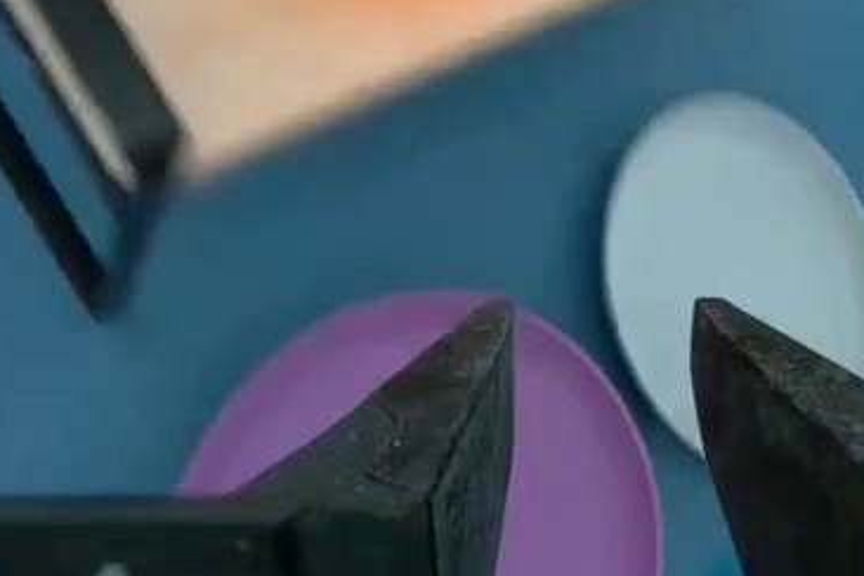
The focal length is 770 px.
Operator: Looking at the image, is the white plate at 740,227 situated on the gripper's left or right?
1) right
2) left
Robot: 1
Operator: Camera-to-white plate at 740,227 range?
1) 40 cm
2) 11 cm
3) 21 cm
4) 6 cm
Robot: 1
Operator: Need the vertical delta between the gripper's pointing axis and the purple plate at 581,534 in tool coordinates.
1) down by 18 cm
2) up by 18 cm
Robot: 1
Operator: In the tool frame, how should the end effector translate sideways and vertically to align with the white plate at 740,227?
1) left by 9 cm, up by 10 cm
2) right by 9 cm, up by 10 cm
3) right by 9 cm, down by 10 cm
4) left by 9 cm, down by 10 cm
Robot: 3
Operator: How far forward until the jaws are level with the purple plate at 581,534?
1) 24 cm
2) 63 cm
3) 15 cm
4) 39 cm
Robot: 3
